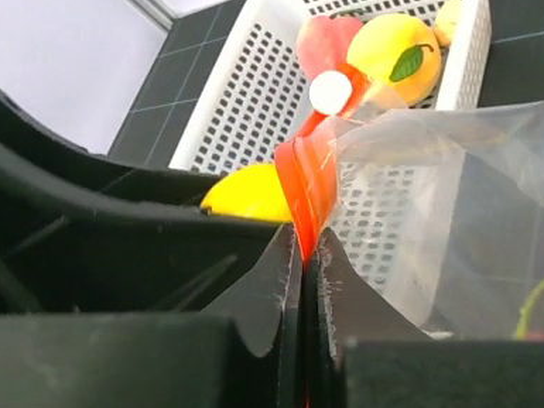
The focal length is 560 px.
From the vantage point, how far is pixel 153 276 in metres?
0.15

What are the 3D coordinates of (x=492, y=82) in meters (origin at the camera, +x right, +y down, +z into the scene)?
(0.183, -0.101, 0.442)

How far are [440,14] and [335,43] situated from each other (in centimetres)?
9.6

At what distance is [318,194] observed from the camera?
0.13 meters

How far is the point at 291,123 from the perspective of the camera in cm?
56.4

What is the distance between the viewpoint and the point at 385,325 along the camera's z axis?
8.3 cm

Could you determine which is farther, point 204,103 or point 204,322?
point 204,103

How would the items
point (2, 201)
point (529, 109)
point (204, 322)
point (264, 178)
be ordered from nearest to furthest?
point (204, 322)
point (2, 201)
point (264, 178)
point (529, 109)

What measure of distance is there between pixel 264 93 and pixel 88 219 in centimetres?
42.4

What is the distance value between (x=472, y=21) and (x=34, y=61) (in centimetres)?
67.4

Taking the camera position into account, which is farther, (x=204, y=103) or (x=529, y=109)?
(x=204, y=103)

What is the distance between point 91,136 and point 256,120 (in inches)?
16.92

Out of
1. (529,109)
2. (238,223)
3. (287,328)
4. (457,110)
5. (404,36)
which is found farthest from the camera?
(404,36)

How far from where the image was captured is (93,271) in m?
0.15

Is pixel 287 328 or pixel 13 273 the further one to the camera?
pixel 13 273

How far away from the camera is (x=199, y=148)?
50.5 cm

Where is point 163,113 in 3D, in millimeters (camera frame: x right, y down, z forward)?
(-154, -129, 796)

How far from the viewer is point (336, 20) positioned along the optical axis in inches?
19.76

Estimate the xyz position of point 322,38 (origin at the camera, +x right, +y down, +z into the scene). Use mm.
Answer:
(47, -151, 498)

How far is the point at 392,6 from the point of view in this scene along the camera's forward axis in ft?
1.64

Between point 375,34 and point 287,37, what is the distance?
0.14m

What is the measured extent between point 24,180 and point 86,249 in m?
0.02

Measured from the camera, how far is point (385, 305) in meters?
0.09
